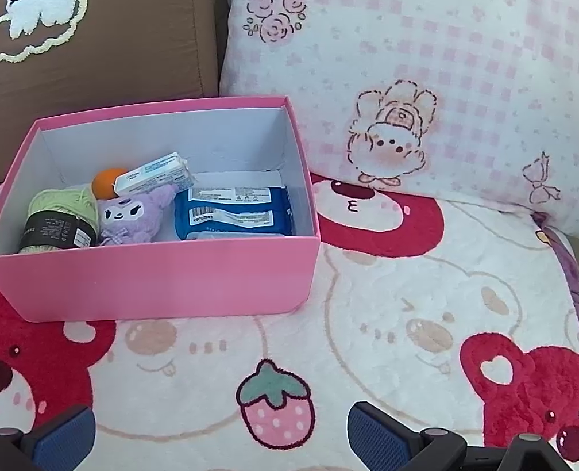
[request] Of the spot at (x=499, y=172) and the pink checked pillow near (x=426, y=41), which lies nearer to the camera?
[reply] the pink checked pillow near (x=426, y=41)
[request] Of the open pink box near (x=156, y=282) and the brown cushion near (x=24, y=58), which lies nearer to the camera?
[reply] the open pink box
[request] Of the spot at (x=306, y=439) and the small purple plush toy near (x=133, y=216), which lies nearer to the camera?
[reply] the spot at (x=306, y=439)
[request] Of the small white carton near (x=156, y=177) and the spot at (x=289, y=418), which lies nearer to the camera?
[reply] the spot at (x=289, y=418)
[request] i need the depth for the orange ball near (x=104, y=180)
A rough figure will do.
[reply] 45 centimeters
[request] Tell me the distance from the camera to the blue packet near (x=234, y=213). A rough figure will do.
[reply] 45 centimeters
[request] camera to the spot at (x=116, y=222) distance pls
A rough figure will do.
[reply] 41 centimeters
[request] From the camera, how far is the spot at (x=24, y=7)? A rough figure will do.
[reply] 38 centimeters
